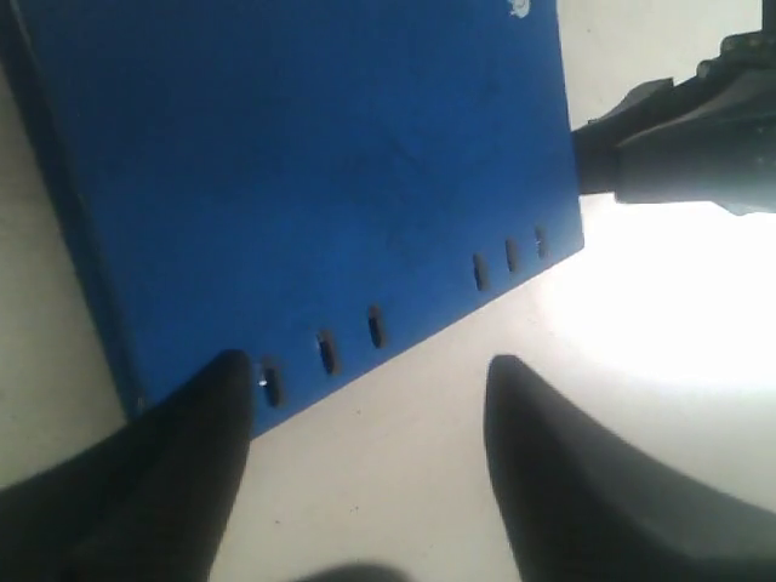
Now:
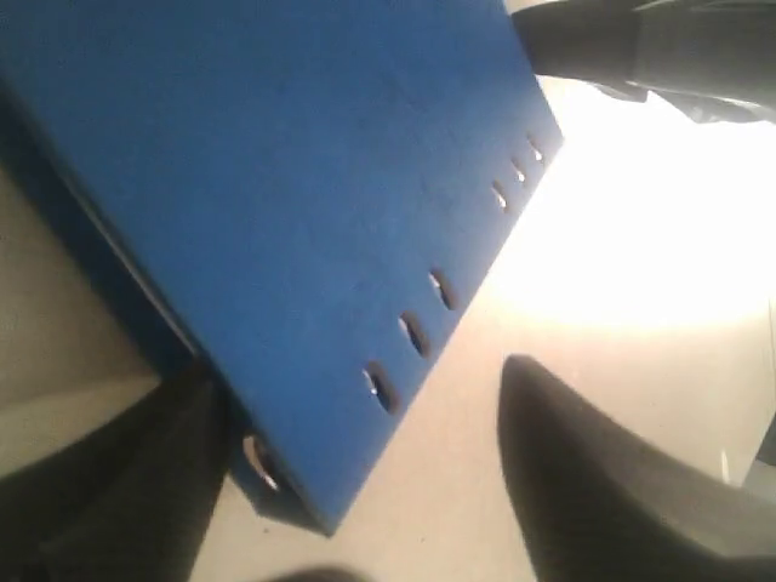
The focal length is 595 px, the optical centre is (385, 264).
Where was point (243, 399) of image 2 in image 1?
moved
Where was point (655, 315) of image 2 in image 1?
[693, 370]
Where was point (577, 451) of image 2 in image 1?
on the gripper
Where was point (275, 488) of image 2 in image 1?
moved
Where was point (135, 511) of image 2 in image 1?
on the gripper
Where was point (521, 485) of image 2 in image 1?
on the gripper
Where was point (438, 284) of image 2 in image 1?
moved
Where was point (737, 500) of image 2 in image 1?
on the gripper
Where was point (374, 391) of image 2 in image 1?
moved
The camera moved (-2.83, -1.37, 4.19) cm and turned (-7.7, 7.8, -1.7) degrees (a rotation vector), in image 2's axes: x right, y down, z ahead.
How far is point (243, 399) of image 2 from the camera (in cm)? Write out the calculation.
Match in image 1: it moved, so can't triangulate
Estimated depth ≈ 10.7 cm
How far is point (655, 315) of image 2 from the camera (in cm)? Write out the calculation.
Match in image 1: (693, 370)
Lens distortion: small
Corrected for the turn = (693, 370) rotated by (7.7, -7.8, 1.7) degrees = (591, 292)
Parallax in x = 591 − 655 = -64 px
Pixels from centre = 591 − 385 = 206 px
Depth = (focal length × move right − pixels from centre × move ahead) / parallax = (595 × (-2.83) − 206 × 4.19) / (-64) = (-1683.85 − 863.14) / (-64) = -2546.99 / (-64) = 39.8 cm
